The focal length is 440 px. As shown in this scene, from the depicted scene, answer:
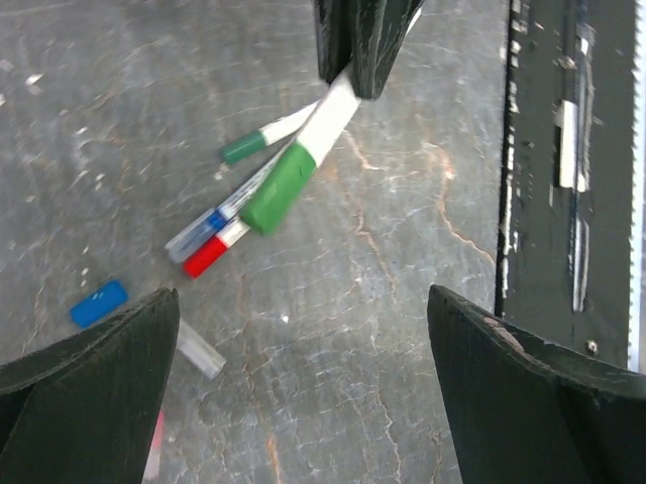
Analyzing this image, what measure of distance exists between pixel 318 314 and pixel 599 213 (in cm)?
24.4

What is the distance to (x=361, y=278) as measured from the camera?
12.27 inches

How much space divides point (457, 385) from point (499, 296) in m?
0.24

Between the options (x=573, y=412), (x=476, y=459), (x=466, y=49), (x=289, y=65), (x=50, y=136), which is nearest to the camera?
(x=573, y=412)

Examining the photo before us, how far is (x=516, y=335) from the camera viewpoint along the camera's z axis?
0.10m

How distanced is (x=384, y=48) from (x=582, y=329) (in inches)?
12.06

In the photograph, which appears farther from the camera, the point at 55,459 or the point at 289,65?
the point at 289,65

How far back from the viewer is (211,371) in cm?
27.7

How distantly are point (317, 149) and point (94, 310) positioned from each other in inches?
7.53

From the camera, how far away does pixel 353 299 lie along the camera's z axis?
310 millimetres

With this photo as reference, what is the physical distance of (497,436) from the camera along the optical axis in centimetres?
9.5

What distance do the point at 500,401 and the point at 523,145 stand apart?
0.30m

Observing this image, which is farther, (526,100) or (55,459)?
(526,100)

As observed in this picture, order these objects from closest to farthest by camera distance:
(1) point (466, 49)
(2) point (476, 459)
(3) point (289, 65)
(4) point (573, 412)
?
(4) point (573, 412) < (2) point (476, 459) < (3) point (289, 65) < (1) point (466, 49)

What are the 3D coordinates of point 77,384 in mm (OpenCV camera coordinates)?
(-47, 27, 81)

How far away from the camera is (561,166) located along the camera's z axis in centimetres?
35.4

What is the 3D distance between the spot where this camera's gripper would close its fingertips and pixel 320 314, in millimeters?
158

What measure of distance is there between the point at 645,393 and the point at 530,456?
2.7cm

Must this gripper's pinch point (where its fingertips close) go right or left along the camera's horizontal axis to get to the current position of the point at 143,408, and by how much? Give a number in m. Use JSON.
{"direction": "left", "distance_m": 0.040}

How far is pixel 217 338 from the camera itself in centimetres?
28.7

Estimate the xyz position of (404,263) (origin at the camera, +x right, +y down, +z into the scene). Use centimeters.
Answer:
(5.9, 1.6, 32.0)

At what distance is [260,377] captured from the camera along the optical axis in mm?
293

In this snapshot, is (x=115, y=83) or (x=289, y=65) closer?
(x=115, y=83)

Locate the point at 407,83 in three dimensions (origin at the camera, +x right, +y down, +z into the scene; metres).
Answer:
(0.062, -0.118, 0.325)

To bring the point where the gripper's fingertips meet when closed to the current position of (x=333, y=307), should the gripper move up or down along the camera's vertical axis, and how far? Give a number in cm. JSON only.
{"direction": "down", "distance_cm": 2.6}

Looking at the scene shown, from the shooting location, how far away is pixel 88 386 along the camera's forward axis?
85 millimetres

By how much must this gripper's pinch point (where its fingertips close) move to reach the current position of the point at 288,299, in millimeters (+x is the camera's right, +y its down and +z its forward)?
(-17, 21, 150)
